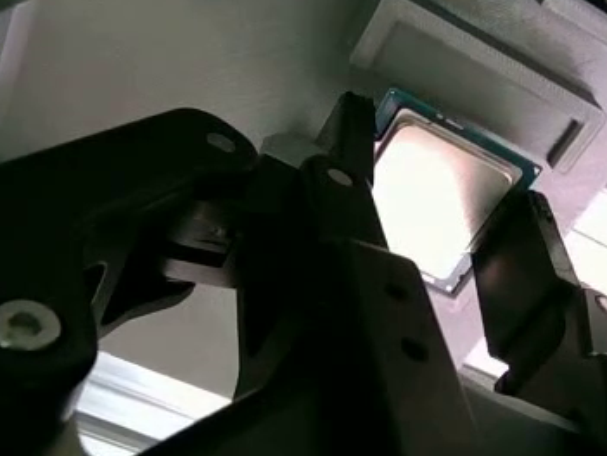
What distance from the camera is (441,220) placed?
0.150 meters

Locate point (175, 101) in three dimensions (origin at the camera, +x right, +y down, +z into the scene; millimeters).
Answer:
(-30, -31, 170)

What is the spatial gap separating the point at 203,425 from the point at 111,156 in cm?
4.4

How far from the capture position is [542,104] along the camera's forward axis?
0.495 ft

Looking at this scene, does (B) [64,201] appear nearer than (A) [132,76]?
Yes

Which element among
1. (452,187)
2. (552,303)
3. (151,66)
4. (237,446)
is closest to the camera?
(237,446)

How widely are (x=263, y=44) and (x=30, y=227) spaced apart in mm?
92

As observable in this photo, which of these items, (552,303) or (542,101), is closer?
(552,303)

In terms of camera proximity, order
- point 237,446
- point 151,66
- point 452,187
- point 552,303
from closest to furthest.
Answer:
point 237,446, point 552,303, point 452,187, point 151,66

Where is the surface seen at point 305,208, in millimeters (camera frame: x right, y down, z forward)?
(0, -3, 106)

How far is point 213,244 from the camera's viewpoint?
4.38 inches

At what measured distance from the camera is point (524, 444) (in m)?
0.080

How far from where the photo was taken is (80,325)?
0.073 metres

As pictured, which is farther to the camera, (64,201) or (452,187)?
(452,187)

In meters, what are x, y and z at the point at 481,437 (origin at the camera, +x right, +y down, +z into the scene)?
(0.021, 0.025, 0.079)

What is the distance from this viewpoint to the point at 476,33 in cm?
14.8

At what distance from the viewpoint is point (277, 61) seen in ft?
0.532

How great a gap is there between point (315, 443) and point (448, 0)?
0.367 ft

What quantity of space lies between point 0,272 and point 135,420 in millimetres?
178

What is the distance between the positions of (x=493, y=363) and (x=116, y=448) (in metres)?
0.133

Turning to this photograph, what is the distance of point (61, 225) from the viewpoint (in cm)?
8.5

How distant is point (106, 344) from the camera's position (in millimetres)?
214

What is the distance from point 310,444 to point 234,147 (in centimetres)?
5.6
